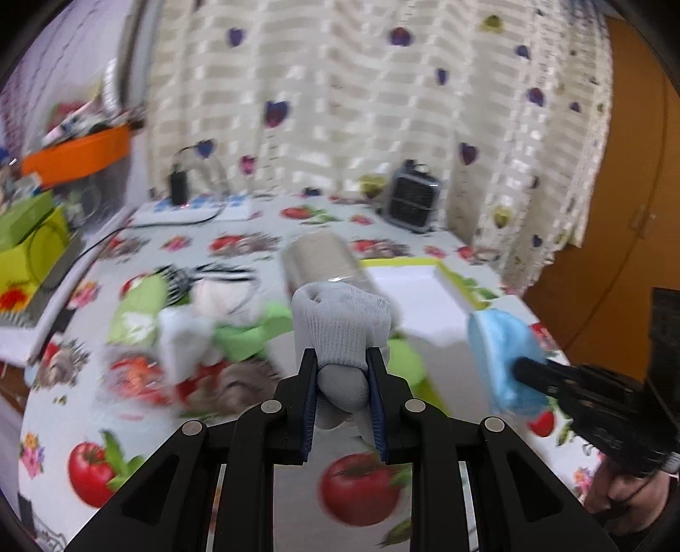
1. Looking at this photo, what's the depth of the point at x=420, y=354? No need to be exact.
29 cm
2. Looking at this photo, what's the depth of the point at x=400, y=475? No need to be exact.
18 cm
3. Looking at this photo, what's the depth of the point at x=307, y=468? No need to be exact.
17 cm
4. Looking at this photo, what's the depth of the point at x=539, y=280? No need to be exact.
87 cm
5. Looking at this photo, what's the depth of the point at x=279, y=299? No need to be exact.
32 cm
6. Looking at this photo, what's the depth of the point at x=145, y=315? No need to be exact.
22 cm
